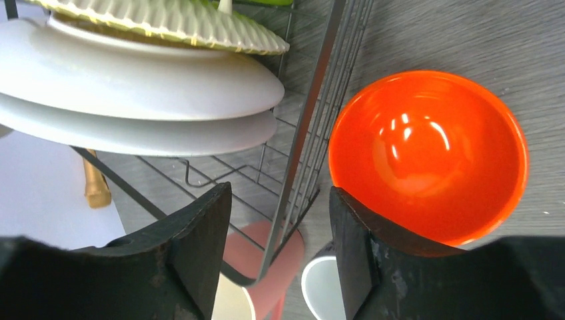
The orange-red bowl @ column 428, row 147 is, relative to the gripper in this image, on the right.
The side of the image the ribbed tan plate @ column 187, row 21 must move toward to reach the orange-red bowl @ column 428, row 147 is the right.
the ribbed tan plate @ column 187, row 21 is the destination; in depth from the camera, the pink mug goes closer
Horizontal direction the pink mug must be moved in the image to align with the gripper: right.
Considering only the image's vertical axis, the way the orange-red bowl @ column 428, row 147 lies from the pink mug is up.
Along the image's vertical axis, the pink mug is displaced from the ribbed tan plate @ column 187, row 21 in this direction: down.
